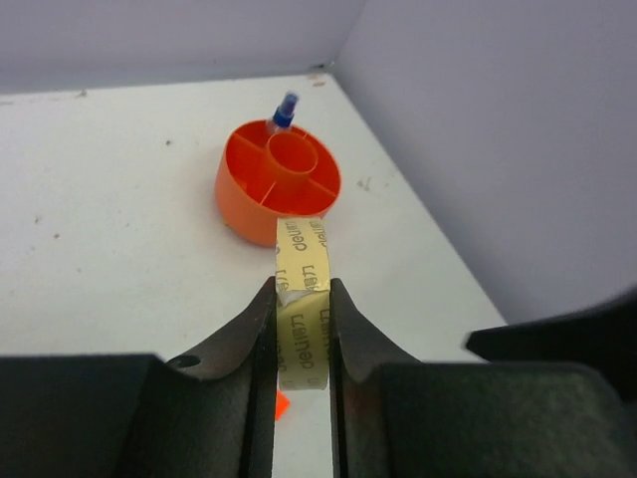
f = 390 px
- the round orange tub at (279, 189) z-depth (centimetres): 45.3
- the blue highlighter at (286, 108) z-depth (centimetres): 44.7
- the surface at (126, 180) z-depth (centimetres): 47.9
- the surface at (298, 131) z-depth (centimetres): 51.5
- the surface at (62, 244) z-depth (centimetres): 41.1
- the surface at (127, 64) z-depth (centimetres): 56.4
